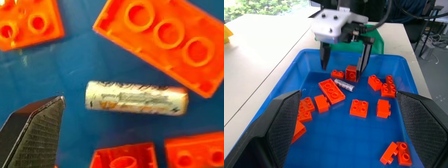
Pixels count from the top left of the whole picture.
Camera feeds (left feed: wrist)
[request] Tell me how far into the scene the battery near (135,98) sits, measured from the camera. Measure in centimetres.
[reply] 12.6 cm
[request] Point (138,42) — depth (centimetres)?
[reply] 12.2 cm
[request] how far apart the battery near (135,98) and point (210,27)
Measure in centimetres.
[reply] 4.6 cm
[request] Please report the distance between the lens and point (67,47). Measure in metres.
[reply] 0.135 m
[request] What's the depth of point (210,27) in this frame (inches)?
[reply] 4.6 in
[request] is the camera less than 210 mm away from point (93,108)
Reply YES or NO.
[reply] YES
